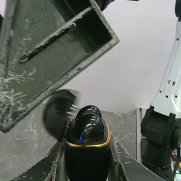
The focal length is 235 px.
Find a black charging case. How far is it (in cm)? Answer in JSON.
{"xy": [88, 162], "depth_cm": 11.5}
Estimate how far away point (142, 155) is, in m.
0.58
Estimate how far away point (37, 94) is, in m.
0.12
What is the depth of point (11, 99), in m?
0.12
